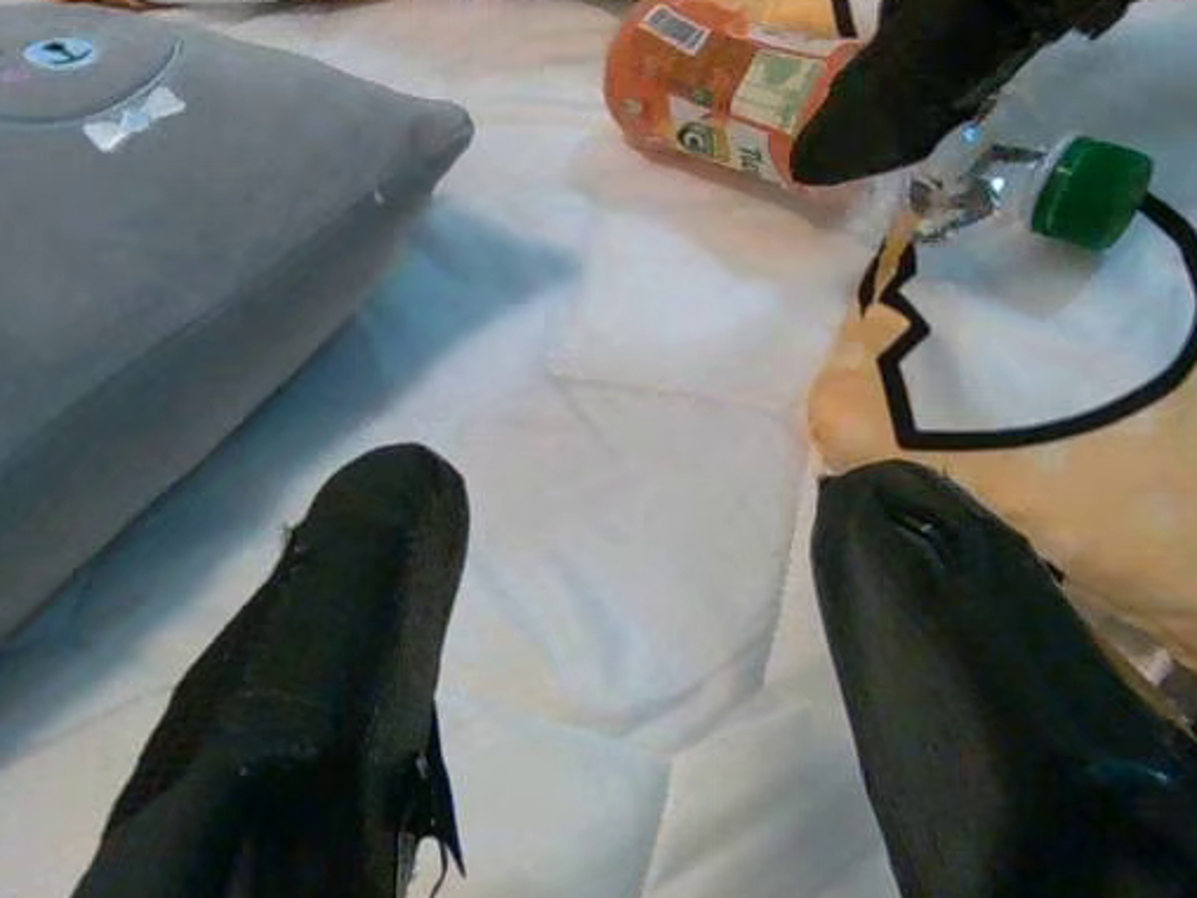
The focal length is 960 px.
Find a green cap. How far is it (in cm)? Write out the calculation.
Location: (1092, 194)
Endpoints: (1049, 172), (1134, 214)
Apparent size = sqrt((1134 - 1049)**2 + (214 - 172)**2) = 95 px
Real size ~ 2.7 cm
Depth = focal length * real size / apparent size = 960 * 2.7 / 95 = 27.3 cm
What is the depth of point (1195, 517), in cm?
26.2
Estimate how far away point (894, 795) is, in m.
0.080
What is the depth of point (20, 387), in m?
0.250
